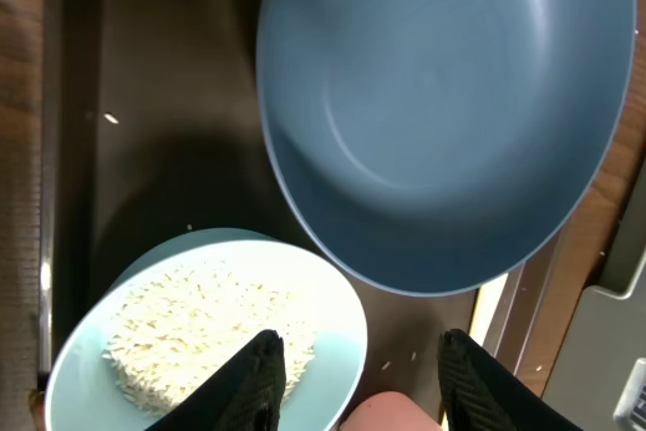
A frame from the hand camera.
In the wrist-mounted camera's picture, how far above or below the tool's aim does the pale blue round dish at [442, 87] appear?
On the wrist cam picture, the pale blue round dish at [442, 87] is away from where the fingers aim, vertically, by 0.033 meters up.

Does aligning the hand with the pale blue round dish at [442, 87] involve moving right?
yes

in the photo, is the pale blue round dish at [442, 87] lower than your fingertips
No.

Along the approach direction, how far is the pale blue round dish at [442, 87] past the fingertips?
Only counting the approach direction, the pale blue round dish at [442, 87] is forward of the fingertip plane by 0.158 meters.

